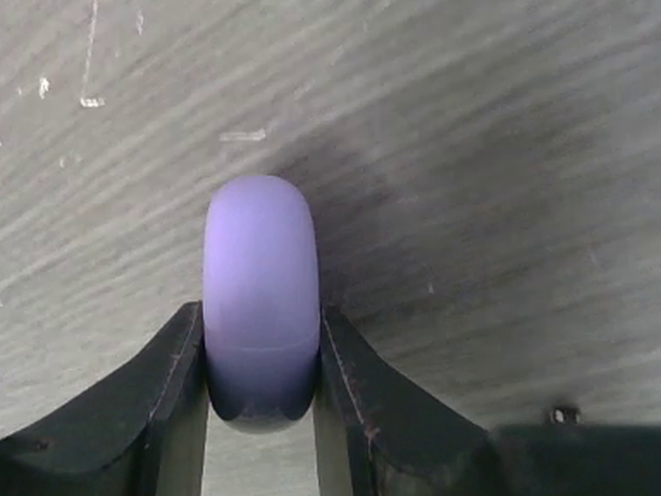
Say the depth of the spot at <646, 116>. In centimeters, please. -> 11.9 cm
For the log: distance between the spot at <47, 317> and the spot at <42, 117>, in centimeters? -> 5.9 cm
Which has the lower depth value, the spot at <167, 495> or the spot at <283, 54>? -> The spot at <167, 495>
